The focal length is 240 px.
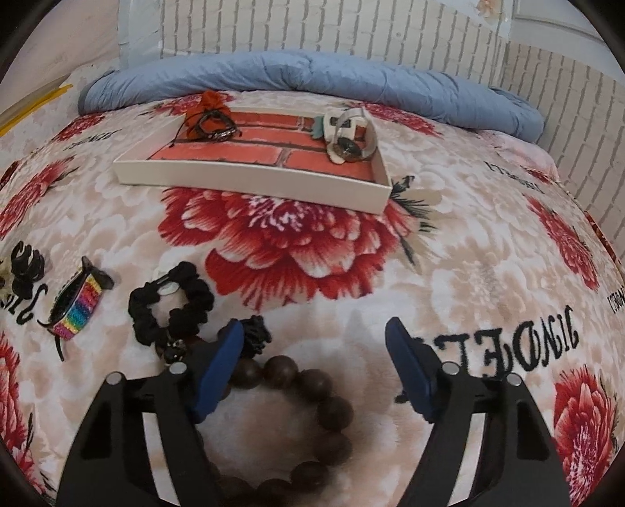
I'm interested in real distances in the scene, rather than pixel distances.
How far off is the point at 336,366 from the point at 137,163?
0.286 metres

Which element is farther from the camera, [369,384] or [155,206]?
[155,206]

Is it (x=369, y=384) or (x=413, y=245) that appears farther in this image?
(x=413, y=245)

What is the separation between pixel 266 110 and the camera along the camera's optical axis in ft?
1.223

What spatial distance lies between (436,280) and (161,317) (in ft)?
0.724

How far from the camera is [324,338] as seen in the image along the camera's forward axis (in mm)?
147

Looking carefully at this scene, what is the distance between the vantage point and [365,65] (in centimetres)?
62.9

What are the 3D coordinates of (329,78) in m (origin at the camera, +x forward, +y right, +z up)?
(0.602, 0.050, 0.556)

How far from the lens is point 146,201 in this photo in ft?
0.697

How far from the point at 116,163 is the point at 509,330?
0.460 meters

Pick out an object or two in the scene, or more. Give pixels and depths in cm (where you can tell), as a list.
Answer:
- plush blanket (468, 273): 20.1 cm
- shallow white tray (249, 178): 21.9 cm
- dark bead bracelet (312, 421)
- rainbow-striped clip (75, 308)
- black scrunchie (171, 308)

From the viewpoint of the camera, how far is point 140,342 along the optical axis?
0.112 metres

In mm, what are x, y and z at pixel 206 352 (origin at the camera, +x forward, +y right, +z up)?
(80, -41, -37)

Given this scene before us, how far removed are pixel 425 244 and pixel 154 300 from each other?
0.241 metres

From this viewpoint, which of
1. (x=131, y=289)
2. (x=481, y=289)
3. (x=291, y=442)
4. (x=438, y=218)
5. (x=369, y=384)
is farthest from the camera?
(x=438, y=218)

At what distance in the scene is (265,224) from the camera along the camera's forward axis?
0.212m

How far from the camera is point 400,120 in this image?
541 mm

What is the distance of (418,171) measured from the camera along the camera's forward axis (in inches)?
13.15
